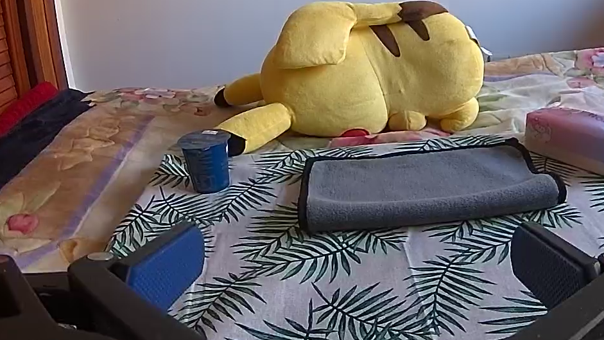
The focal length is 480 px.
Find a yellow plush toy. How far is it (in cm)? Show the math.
Pixel: (370, 72)
Endpoints: (343, 2), (356, 133)
Span in pixels = sqrt((356 - 343)**2 + (133 - 2)**2) = 132 px
Real span ~ 21.6 cm
Distance from the camera = focal length * real span / span in pixels = 480 * 21.6 / 132 = 78.5 cm
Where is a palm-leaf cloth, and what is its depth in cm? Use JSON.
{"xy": [357, 288], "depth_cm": 38.4}
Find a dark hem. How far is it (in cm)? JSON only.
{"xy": [303, 197], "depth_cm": 51.5}
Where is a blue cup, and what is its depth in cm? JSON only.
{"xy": [206, 162], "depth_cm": 54.7}
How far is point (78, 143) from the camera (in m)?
0.677
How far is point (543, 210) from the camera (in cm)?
48.3
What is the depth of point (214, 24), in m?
1.712
